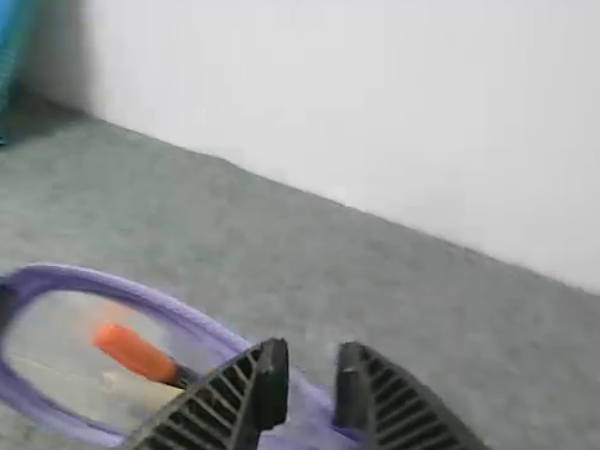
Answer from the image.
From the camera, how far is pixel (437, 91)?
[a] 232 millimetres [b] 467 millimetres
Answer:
b
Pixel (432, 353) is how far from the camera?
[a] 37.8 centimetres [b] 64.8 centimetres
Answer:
a
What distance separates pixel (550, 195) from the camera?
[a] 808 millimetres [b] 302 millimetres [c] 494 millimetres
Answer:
c
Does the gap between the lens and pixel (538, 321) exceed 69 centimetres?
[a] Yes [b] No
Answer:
b
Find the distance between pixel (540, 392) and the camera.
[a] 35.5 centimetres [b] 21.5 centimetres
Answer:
a
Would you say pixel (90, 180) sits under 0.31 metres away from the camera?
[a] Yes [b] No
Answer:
b
